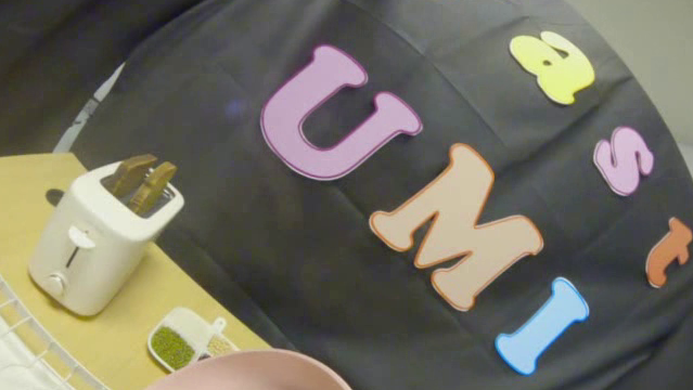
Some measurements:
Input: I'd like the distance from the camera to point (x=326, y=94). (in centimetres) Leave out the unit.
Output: 78.4
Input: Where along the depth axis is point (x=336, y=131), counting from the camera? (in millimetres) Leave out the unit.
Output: 782
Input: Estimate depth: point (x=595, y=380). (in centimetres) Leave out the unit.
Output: 73.2
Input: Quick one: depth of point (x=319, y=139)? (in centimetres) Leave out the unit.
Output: 78.0
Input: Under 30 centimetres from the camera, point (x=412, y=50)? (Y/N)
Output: N
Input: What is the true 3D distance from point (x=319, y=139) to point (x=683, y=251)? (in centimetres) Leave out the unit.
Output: 122.1
